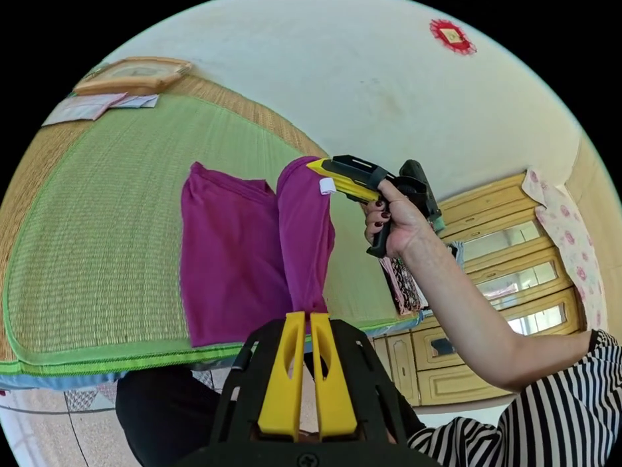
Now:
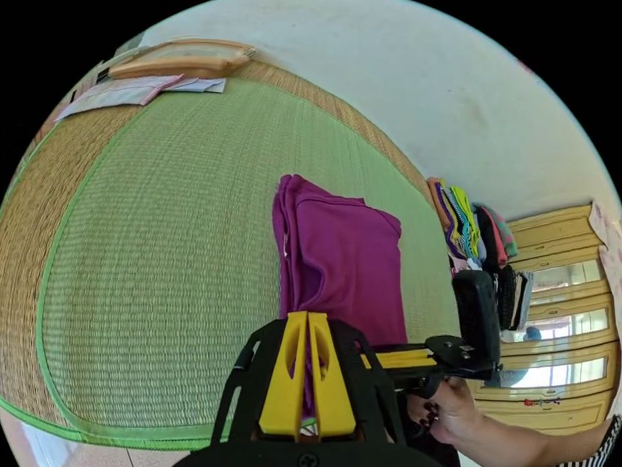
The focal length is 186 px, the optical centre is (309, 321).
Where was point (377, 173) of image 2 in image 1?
[287, 161]
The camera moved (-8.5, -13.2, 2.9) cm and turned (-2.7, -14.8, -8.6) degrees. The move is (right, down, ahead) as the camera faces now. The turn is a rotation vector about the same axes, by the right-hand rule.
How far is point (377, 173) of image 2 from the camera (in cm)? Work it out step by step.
In image 1: (287, 161)
Lens distortion: too large to triangulate
Depth by eye ≈ 50.3 cm
